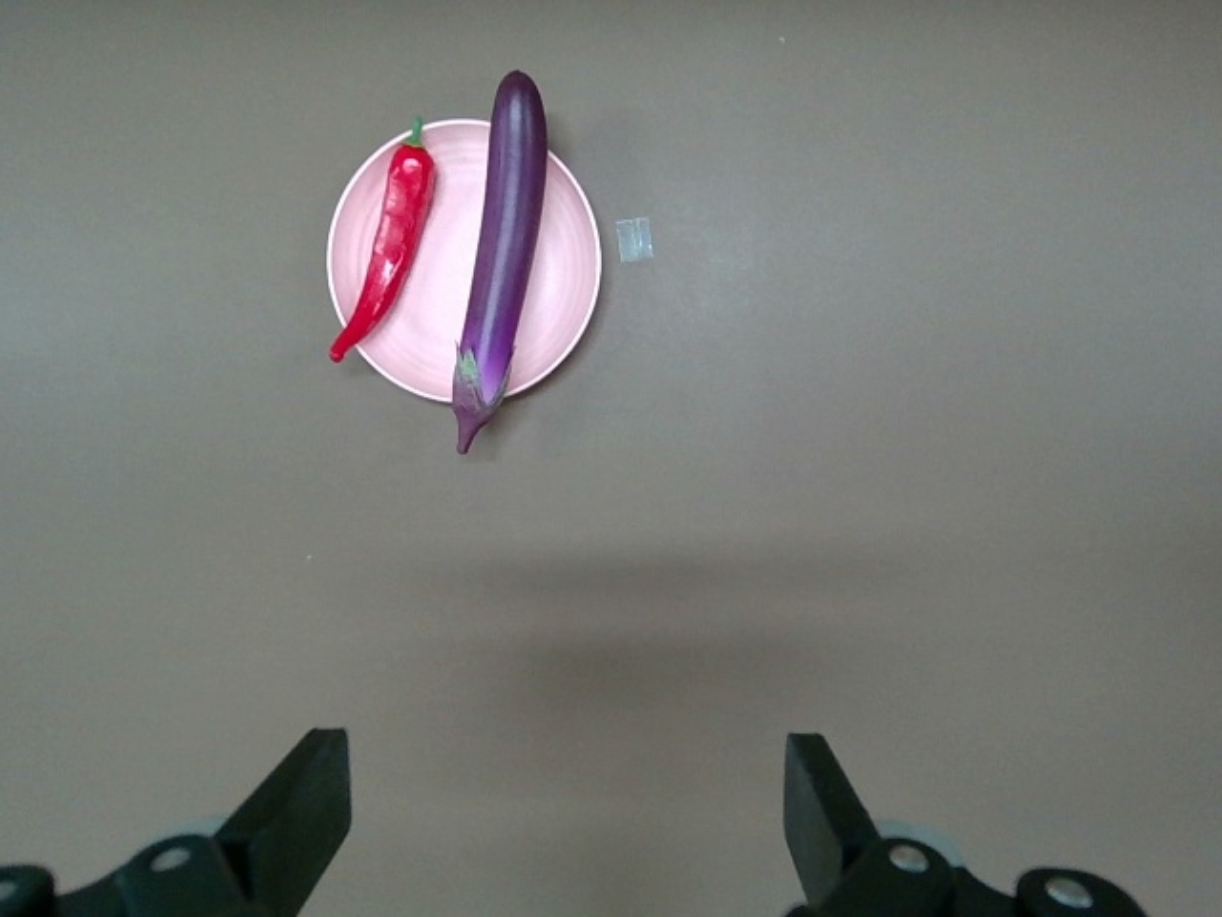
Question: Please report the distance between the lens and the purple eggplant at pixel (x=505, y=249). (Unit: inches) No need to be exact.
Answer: The depth is 19 inches.

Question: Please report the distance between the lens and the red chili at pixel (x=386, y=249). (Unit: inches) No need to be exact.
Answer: The depth is 21 inches.

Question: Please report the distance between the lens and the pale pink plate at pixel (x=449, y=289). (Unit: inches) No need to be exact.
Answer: The depth is 22 inches.

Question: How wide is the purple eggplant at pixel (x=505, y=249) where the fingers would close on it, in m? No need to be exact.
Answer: Looks like 0.04 meters.

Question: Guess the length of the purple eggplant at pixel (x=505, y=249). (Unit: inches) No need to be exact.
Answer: It measures roughly 9 inches.

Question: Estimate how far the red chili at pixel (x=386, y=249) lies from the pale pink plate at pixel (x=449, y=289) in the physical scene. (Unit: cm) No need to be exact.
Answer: Around 5 centimeters.

